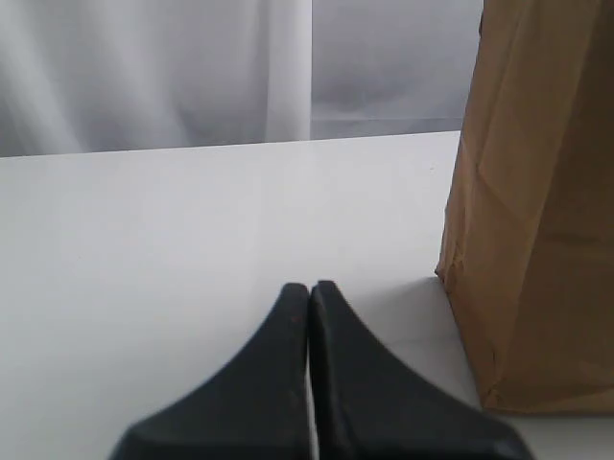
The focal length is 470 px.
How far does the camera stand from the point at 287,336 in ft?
0.290

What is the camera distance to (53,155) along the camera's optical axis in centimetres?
63.6

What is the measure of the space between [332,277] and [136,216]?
228 millimetres

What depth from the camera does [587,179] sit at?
21.5 centimetres

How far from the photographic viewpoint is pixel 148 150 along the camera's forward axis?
24.50 inches

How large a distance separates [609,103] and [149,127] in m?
0.604

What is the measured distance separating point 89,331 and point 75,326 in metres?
0.014

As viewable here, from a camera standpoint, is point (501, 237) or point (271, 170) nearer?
point (501, 237)

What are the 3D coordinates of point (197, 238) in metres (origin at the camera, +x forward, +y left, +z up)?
(0.464, 0.106, -0.029)

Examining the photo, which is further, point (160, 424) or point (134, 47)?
point (134, 47)

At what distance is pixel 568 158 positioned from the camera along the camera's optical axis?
0.697ft

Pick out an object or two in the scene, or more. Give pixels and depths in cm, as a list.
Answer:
- brown paper bag [538, 211]: 23.2 cm

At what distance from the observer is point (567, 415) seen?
295mm

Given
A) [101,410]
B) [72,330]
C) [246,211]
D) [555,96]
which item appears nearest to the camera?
[555,96]

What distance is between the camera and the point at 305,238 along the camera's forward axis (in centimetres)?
45.9

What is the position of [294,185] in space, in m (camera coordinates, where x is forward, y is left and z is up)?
(0.541, 0.013, 0.027)

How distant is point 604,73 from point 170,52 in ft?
1.825

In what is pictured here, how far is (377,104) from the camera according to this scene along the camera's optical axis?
72.6cm
